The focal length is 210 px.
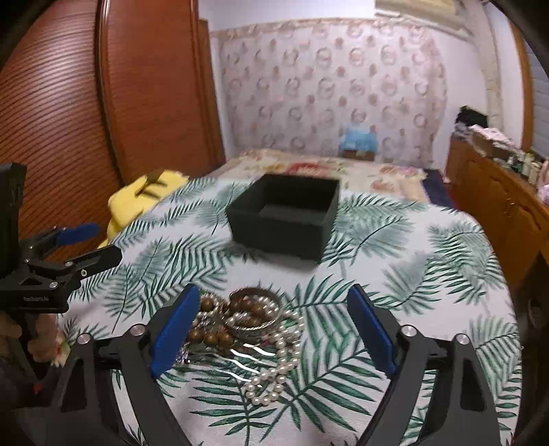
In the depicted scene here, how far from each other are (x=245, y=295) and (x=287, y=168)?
3.875ft

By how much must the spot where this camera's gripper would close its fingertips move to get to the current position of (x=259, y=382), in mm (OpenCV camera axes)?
(-13, 88, 12)

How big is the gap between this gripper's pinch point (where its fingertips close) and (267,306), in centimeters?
7.1

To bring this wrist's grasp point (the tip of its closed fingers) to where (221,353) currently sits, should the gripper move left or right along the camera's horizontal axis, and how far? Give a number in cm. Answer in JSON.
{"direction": "left", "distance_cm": 5.0}

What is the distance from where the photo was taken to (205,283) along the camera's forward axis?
9.54 inches

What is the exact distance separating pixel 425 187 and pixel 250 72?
1.931 meters

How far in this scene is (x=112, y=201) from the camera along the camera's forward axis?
0.573 metres

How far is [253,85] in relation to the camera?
5.965ft

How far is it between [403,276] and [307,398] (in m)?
0.173

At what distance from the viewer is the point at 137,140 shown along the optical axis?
795mm

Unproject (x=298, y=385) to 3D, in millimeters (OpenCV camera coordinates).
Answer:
(20, 127, 141)

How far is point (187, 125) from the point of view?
1096 mm

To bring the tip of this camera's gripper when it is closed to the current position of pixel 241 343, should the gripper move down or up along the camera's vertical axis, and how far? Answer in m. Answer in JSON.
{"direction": "down", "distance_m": 0.061}

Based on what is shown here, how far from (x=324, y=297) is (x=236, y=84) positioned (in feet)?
7.777

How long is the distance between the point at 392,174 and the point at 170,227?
1.247 metres

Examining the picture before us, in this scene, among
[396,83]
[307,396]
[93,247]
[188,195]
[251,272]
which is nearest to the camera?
[307,396]

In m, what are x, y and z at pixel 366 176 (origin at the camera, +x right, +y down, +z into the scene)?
(0.547, -0.322, 1.126)

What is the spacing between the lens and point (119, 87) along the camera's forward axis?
588mm

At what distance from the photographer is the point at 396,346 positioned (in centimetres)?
6.2

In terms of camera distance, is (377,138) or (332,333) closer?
(332,333)

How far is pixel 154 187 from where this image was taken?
2.306 feet

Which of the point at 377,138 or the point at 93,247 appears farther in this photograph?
the point at 377,138

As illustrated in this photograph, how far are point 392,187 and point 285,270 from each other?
102.5 cm

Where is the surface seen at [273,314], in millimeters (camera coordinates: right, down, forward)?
(0, 75, 180)

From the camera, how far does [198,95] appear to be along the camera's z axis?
1.103m

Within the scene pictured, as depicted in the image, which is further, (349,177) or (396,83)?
(396,83)

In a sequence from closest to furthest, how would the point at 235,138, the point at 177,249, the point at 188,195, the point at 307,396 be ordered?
the point at 307,396, the point at 177,249, the point at 188,195, the point at 235,138
